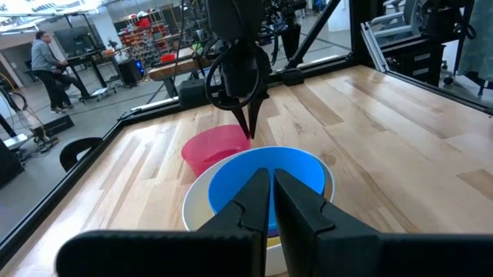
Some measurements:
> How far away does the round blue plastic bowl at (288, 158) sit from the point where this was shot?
The z-distance from the camera to the round blue plastic bowl is 29.3 centimetres.
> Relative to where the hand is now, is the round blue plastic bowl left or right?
The side of the gripper that the round blue plastic bowl is on is the right.
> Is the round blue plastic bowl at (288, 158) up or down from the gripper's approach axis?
For pointing at the round blue plastic bowl at (288, 158), the required vertical shift in the end effector's frame is down.
